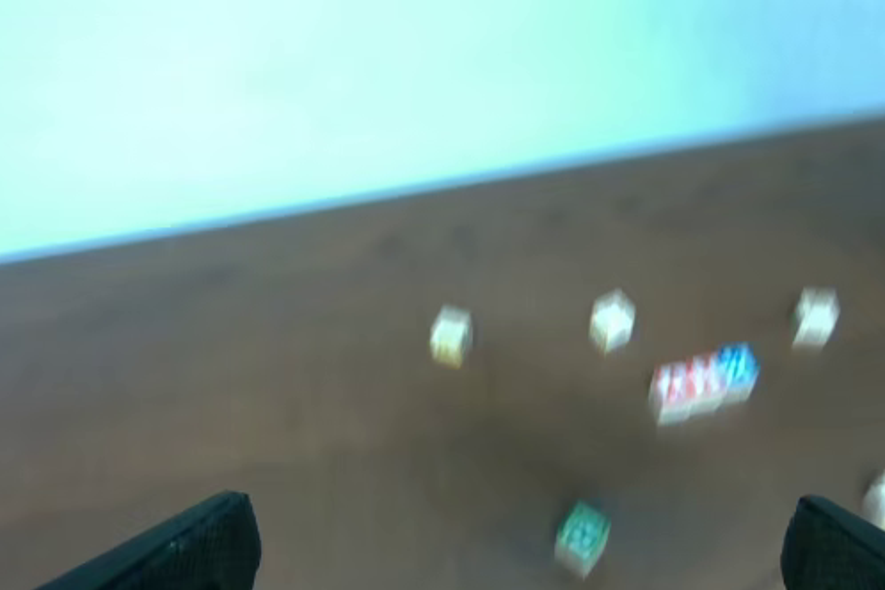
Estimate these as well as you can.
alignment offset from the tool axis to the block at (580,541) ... right 47mm, then down 260mm
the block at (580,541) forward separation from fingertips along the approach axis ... 239mm
